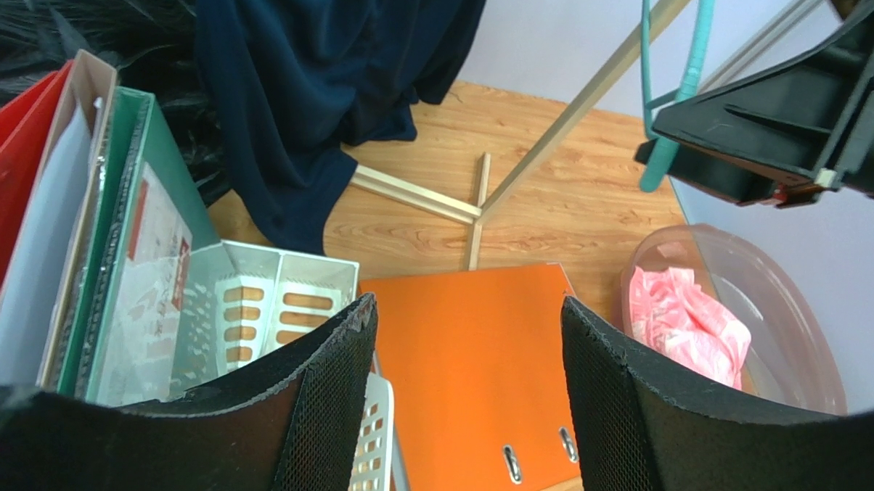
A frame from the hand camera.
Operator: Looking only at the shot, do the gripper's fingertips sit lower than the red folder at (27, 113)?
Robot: Yes.
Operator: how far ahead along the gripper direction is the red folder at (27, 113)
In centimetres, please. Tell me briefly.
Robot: 12.7 cm ahead.
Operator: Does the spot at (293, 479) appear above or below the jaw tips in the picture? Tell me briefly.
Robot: The spot at (293, 479) appears below the jaw tips in the picture.
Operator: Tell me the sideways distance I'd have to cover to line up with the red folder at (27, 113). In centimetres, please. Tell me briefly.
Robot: About 23.4 cm left.
